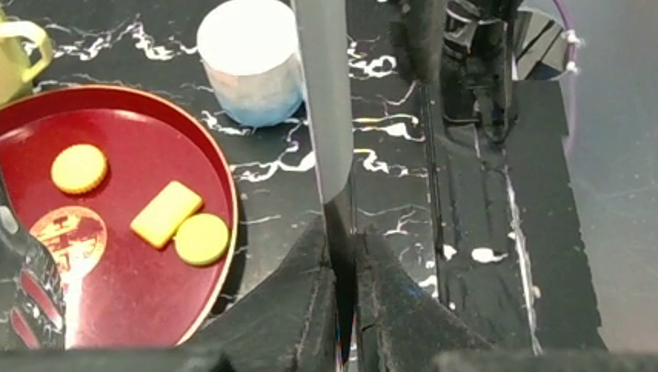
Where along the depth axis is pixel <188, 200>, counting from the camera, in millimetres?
Roughly 579 millimetres from the viewpoint.

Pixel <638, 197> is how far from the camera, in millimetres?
Roughly 569 millimetres.

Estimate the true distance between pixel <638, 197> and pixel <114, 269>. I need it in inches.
approx 17.8 inches

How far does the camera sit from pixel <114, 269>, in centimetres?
Estimated at 56.1 centimetres.

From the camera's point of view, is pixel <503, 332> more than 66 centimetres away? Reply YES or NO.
NO

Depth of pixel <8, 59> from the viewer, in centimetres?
It's about 59.5 centimetres away.

